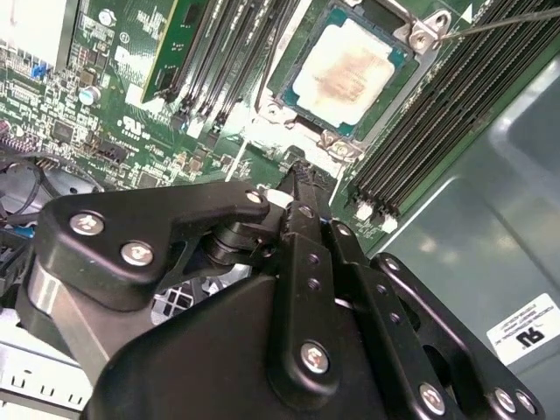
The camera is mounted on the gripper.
Question: For my lab report, what is the width of the cpu?
[A] 43 mm [B] 73 mm [C] 25 mm
Answer: [A]

Question: camera to the cpu distance pls
[A] 101 mm [B] 181 mm
Answer: [B]

